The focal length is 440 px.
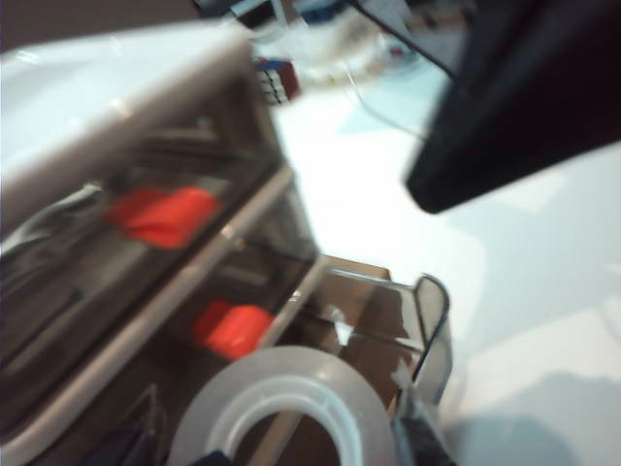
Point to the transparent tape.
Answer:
[282,413]

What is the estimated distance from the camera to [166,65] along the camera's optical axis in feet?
0.44

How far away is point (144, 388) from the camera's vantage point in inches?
5.62

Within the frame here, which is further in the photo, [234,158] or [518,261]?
[518,261]

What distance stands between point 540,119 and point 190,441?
105 mm

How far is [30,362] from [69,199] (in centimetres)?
4.3

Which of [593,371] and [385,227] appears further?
[385,227]

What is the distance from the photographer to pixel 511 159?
10.3 cm

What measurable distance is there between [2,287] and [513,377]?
0.27m

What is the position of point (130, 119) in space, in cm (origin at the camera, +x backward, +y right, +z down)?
(-12.3, -5.2, -3.2)

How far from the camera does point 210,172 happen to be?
0.15m

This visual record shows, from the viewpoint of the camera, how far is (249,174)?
0.541 feet

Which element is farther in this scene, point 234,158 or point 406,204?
point 406,204

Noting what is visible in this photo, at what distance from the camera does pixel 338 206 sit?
1.535 feet

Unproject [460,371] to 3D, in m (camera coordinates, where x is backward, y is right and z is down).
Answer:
(-0.291, 0.093, 0.090)

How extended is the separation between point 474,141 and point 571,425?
0.22m

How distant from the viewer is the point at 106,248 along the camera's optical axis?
124 mm

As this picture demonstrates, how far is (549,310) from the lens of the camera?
30.7cm
